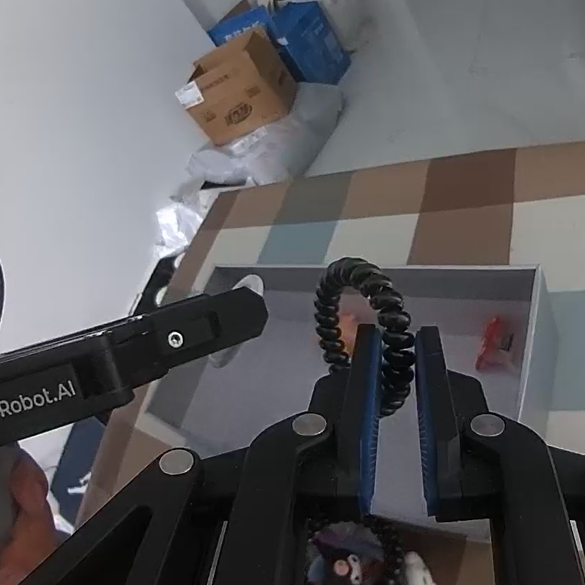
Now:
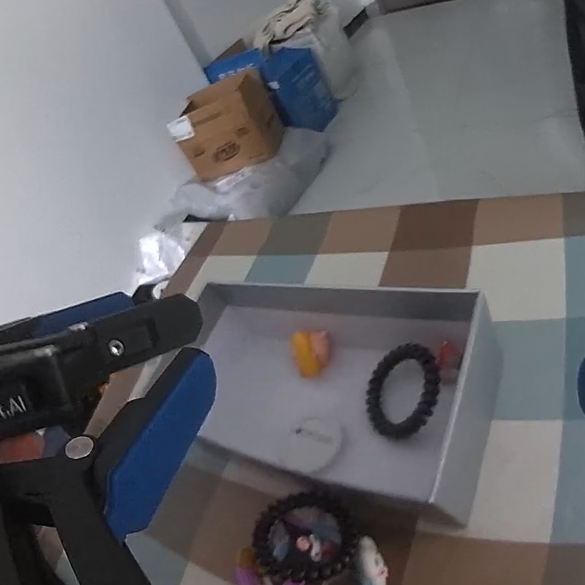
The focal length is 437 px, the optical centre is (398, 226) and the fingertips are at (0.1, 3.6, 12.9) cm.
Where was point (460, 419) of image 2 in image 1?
[524, 416]
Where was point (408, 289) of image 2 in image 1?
[459, 267]
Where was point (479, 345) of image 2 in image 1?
[539, 329]
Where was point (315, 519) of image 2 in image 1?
[352, 534]
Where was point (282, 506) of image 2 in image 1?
[316, 521]
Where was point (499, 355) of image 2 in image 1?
[555, 335]
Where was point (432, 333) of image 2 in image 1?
[481, 313]
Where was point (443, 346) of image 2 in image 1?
[490, 325]
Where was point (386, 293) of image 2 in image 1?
[433, 272]
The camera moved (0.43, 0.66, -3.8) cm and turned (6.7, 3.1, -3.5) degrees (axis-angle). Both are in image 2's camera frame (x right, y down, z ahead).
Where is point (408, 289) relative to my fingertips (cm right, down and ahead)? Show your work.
In image 1: (459, 267)
Lens distortion: small
Without the rotation = (459, 267) rotated by (-6.7, -3.1, 3.5) degrees = (432, 322)
Parallax in y = 322 − 289 = 33 px
Pixels from centre = 322 − 226 = 96 px
Depth = (focal length × move down − pixels from centre × move ahead) ÷ parallax = (437 × 0.66 − 96 × (-3.8)) ÷ 33 = (288.42 − (-364.8)) ÷ 33 = 653.22 ÷ 33 = 19.8 cm
Right of the camera = (x − centre x) × depth ÷ focal length = (408 − 398) × 19.8 ÷ 437 = 0.5 cm
Down from the camera = (y − centre y) × depth ÷ focal length = (289 − 226) × 19.8 ÷ 437 = 2.9 cm
From the fingertips = (right, down, depth) − fingertips = (0.5, 2.9, 19.8) − (0.1, 3.6, 12.9) = (0.4, -0.7, 6.9) cm
Is that point where the fingertips would close? no
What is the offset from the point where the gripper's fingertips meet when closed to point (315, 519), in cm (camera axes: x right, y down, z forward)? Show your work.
In image 1: (352, 534)
Lens distortion: noticeable, but triangulation still works here
Without the rotation = (352, 534) rotated by (-6.7, -3.1, 3.5) degrees = (300, 616)
Parallax in y = 616 − 519 = 97 px
Pixels from centre = 616 − 226 = 390 px
Depth = (focal length × move down − pixels from centre × move ahead) ÷ parallax = (437 × 0.66 − 390 × (-3.8)) ÷ 97 = (288.42 − (-1482)) ÷ 97 = 1770.42 ÷ 97 = 18.3 cm
Right of the camera ≈ -4.2 cm
Down from the camera ≈ 14.9 cm
From the fingertips = (right, down, depth) − fingertips = (-4.2, 14.9, 18.3) − (0.1, 3.6, 12.9) = (-4.3, 11.3, 5.4) cm
Is that point where the fingertips would close? no
